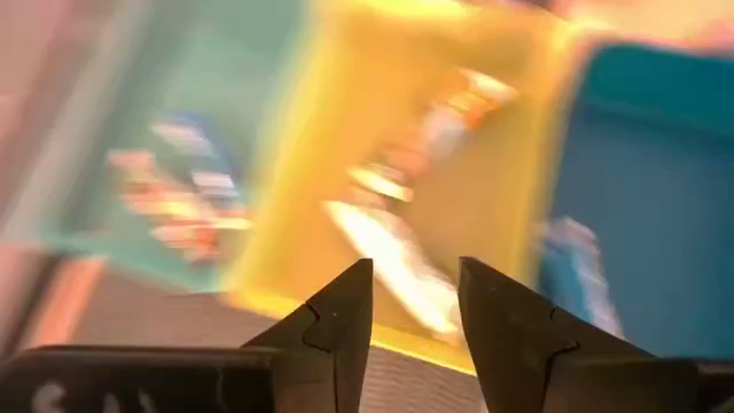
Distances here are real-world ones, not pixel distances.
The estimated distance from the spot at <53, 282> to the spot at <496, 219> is 37.8 centimeters.
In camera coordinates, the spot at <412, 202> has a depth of 30.7 centimeters.
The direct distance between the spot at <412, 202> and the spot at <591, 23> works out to 23.6 centimeters.
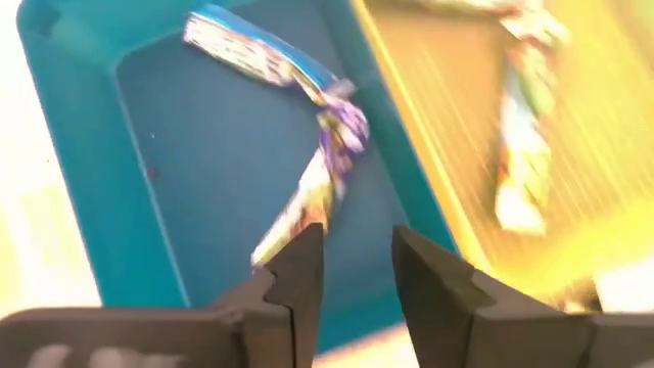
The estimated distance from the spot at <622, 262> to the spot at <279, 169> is 23.9 centimeters.
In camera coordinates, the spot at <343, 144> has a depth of 22.7 centimeters.
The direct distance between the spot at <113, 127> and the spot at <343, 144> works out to 16.8 centimeters.
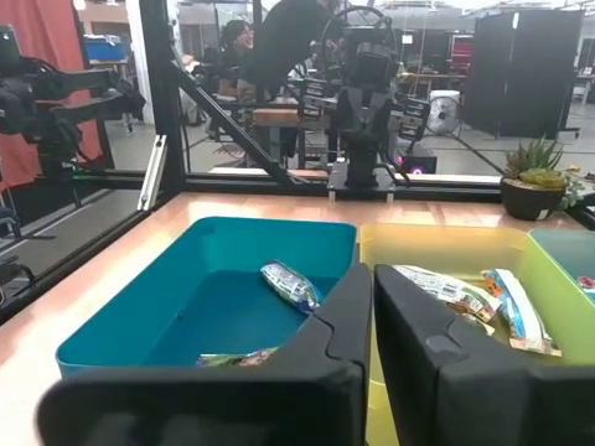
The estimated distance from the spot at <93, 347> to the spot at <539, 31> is 468.7 centimeters.
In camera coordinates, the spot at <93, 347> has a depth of 30.5 centimeters.
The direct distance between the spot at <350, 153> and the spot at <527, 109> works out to 407.2 centimeters.
